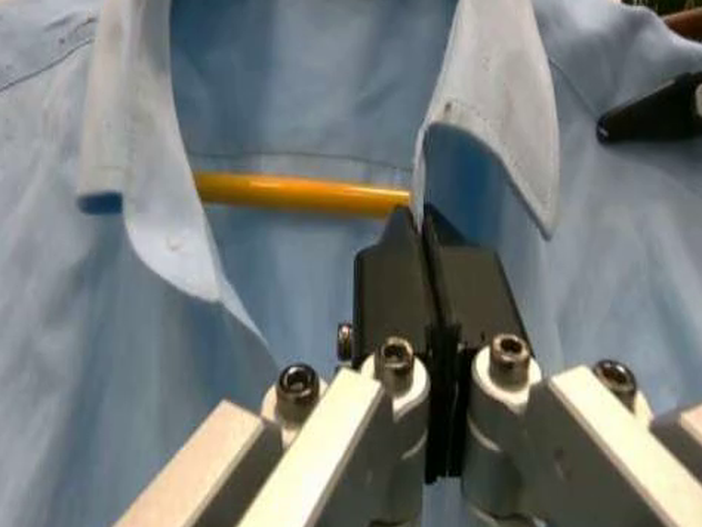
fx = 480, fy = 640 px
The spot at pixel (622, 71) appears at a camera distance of 0.222 meters.
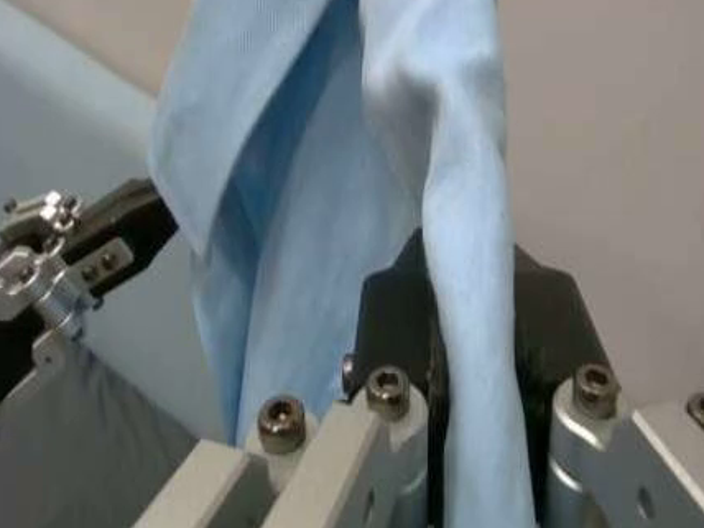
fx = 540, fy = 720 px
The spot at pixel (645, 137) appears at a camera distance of 0.541 meters.
